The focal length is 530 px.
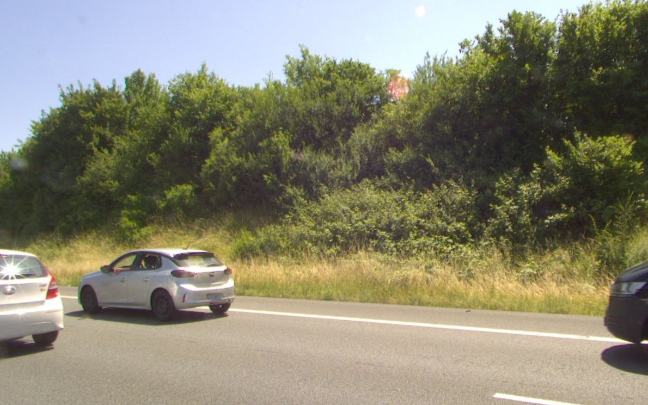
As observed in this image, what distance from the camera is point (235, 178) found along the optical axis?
1123 inches

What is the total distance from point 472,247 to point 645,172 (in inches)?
280

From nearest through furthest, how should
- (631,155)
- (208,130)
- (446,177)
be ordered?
1. (631,155)
2. (446,177)
3. (208,130)

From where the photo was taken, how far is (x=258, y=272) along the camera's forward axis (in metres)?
17.6

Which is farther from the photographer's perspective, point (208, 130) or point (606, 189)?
point (208, 130)

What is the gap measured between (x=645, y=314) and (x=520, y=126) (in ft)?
54.2

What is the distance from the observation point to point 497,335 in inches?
339

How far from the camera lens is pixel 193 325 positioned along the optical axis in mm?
10219

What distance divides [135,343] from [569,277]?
37.7 feet

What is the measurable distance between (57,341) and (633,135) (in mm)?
21322

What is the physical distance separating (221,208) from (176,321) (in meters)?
18.8

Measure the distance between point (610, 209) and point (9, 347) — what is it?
1592cm

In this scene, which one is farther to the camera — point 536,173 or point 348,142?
point 348,142

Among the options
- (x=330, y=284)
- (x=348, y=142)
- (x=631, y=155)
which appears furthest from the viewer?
(x=348, y=142)

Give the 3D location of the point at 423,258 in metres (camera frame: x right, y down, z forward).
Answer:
(3.24, 1.75, 17.08)

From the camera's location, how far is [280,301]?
14.6 metres

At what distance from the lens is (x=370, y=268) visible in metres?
16.8

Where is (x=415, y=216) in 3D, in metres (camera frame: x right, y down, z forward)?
(3.38, 0.51, 19.59)

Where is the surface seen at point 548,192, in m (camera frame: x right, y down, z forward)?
(7.35, -0.30, 17.26)

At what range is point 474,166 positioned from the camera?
2294 cm

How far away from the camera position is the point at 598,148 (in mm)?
17255

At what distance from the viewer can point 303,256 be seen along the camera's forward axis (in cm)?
2106

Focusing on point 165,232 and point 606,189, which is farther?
point 165,232
